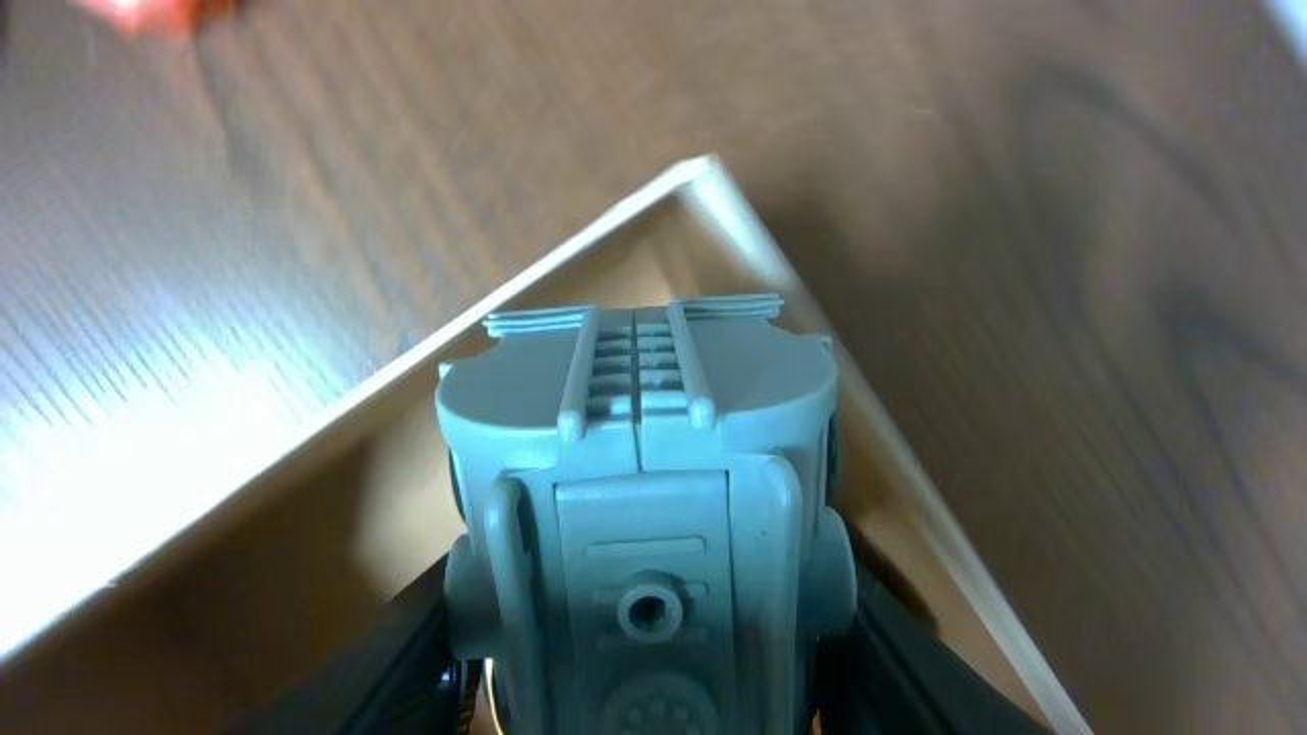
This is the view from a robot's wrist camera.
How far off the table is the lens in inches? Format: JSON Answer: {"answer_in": 8.8}
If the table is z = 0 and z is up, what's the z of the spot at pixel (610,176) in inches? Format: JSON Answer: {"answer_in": 0.0}
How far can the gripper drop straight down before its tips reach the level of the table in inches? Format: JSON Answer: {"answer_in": 5.1}
